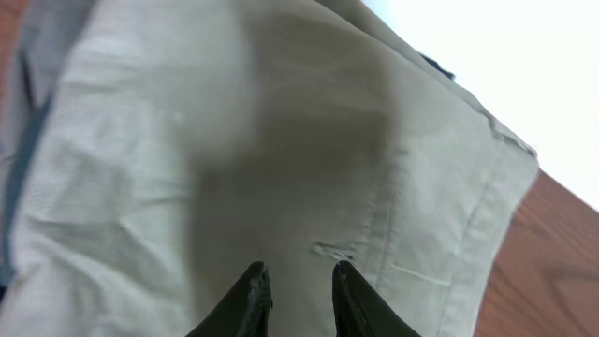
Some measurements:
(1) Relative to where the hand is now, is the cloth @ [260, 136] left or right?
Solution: Left.
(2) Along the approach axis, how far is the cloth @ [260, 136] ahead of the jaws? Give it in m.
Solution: Approx. 0.137m.
